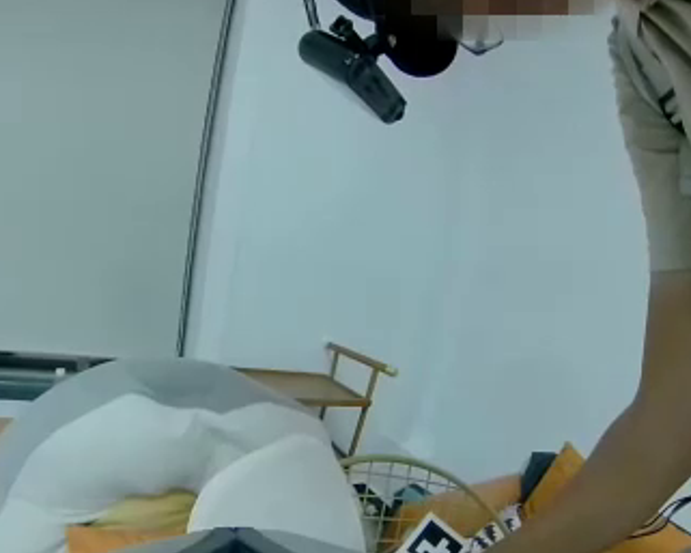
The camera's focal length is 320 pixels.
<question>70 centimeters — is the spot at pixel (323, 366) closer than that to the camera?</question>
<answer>No.</answer>
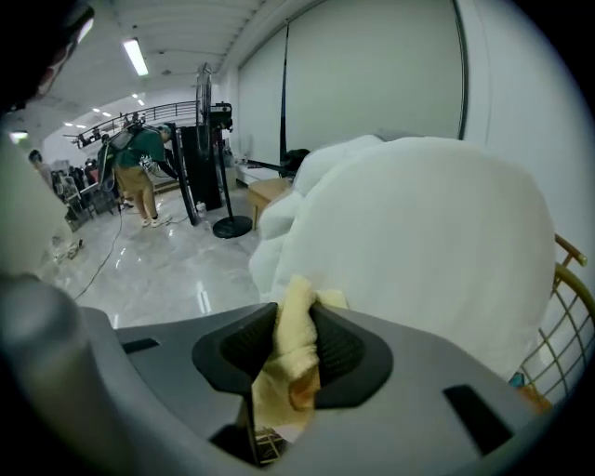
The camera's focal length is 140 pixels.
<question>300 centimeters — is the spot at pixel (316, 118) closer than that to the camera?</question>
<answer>Yes.</answer>
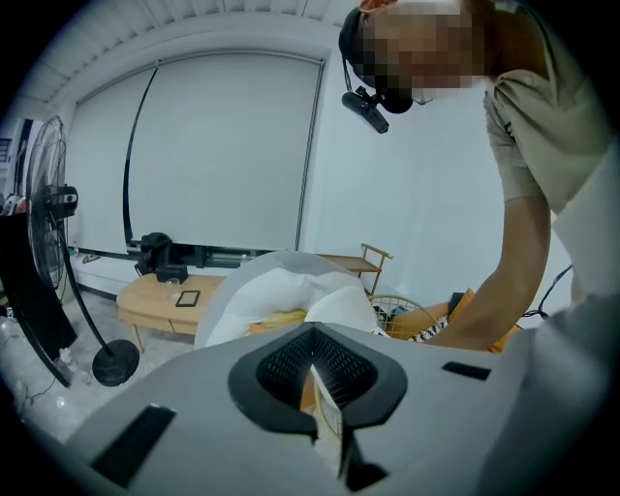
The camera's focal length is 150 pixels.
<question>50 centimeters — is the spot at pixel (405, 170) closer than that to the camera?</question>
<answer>No.</answer>
